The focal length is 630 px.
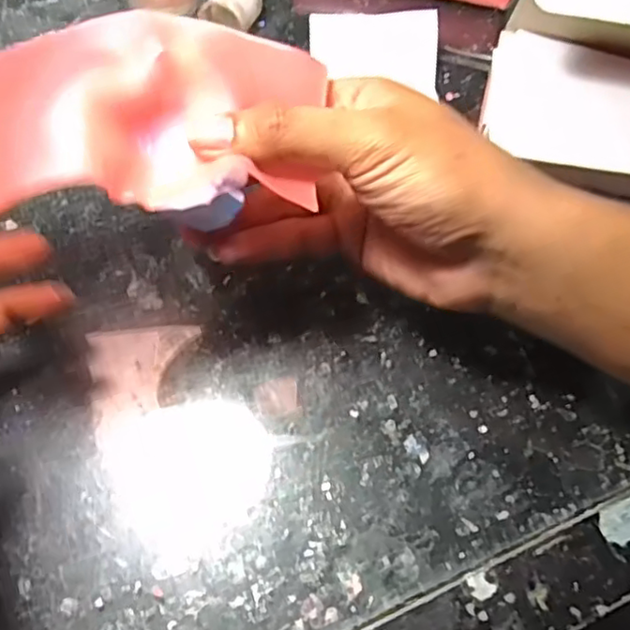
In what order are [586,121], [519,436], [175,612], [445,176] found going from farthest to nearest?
[586,121] → [519,436] → [175,612] → [445,176]

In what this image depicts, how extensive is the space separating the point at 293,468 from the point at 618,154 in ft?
0.718

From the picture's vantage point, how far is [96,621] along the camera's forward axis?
0.763 feet

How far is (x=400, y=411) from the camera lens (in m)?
0.279

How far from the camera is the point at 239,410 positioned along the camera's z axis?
10.78 inches

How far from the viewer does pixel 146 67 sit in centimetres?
21.0

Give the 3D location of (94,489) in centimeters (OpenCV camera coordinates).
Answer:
(-8.8, 6.9, 25.4)

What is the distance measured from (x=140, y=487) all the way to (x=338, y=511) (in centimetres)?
8.0

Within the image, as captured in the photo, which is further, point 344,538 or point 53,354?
point 53,354

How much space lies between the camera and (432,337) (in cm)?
29.9

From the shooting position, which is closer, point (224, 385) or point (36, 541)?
point (36, 541)

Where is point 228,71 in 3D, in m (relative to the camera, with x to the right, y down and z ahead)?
(-0.032, -0.089, 0.227)

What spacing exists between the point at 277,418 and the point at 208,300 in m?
0.067

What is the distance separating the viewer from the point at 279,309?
0.985 ft

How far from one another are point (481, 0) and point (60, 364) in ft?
1.124

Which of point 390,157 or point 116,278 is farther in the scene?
point 116,278

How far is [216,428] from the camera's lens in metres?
0.270

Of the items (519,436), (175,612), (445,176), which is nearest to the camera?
(445,176)

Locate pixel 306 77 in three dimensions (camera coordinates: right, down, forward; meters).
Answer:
(-0.003, -0.091, 0.239)

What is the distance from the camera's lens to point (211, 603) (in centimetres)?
23.9

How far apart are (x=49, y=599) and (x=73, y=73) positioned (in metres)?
0.187

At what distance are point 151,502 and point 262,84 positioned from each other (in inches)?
6.60

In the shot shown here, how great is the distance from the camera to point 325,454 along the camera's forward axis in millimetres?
267
